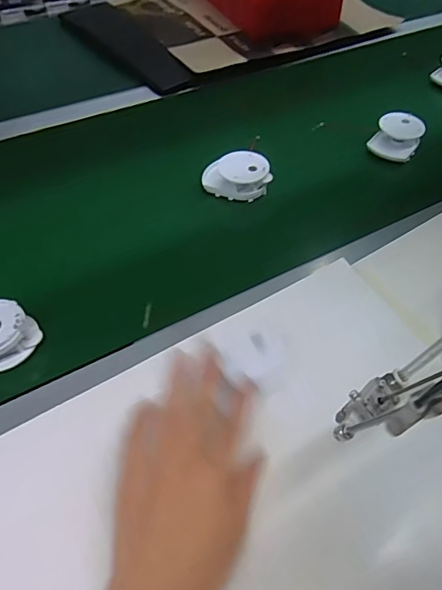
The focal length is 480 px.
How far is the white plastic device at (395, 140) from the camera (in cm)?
68.7
